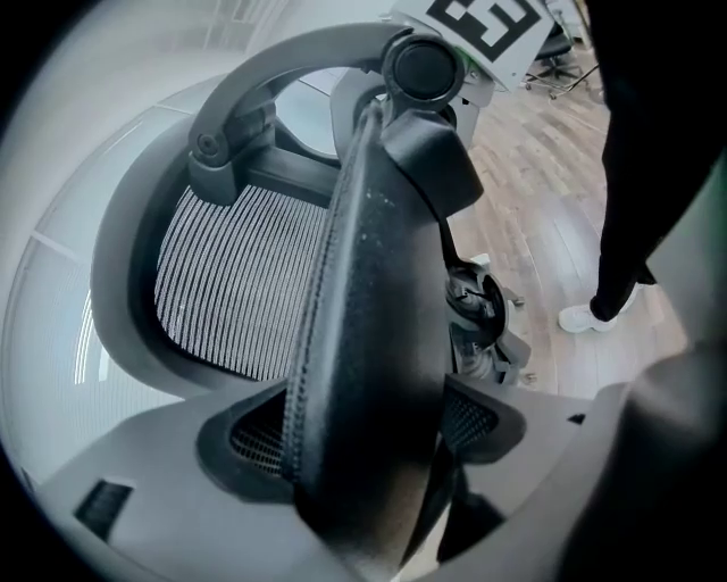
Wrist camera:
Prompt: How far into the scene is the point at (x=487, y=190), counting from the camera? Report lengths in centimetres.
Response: 98.1 cm or so.

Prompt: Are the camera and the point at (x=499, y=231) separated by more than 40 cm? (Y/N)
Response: Y

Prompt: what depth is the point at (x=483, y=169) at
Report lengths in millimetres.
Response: That's 1027 mm.

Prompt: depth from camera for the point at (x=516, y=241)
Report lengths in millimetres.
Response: The camera is 780 mm from the point at (x=516, y=241).

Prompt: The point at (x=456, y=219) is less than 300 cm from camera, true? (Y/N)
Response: Y

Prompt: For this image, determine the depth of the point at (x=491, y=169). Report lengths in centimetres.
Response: 96.9 cm, roughly.

